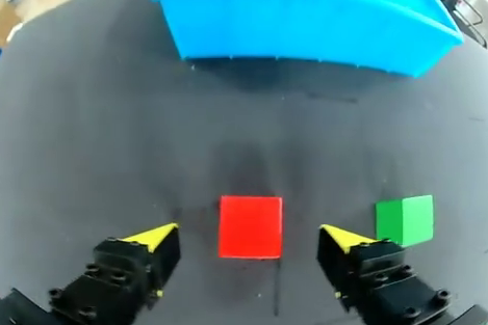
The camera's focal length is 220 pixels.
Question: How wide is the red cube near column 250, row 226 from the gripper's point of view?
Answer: ~1.2 inches

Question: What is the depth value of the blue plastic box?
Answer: ~4.0 inches

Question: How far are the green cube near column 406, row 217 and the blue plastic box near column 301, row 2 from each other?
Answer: ~5.4 inches

